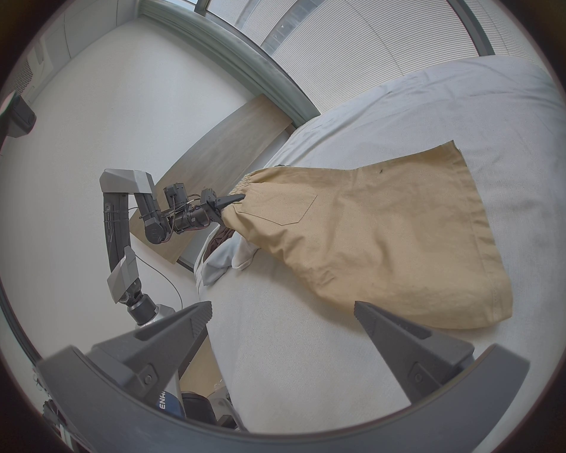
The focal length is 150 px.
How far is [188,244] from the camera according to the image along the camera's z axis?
0.91 m

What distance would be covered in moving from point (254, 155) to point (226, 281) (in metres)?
0.96

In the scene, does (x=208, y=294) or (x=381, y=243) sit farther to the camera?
(x=208, y=294)

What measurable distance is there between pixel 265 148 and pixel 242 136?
199 mm

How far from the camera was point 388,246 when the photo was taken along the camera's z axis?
152mm

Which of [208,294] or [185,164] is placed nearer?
[208,294]

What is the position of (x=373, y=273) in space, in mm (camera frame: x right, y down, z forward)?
(95, 50, 145)

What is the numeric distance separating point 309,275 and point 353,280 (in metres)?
0.06

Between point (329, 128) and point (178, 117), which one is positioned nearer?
point (329, 128)

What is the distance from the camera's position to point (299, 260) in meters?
0.21

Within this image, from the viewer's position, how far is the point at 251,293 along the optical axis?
311 mm

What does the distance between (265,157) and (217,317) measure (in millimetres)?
1162

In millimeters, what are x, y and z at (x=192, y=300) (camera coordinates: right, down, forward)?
(-631, 519, 918)

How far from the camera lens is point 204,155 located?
92.2cm

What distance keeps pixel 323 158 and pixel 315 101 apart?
1050mm

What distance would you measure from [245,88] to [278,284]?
1.63m

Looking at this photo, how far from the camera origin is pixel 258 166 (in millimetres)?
1148

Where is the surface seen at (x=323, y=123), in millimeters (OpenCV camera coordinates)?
(246, -625, 815)

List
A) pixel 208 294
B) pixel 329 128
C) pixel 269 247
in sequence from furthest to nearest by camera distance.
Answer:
pixel 329 128, pixel 208 294, pixel 269 247

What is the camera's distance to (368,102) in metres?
0.52

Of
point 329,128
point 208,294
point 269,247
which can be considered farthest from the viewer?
point 329,128

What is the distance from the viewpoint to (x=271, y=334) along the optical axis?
0.691 feet

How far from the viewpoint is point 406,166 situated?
19.3 centimetres
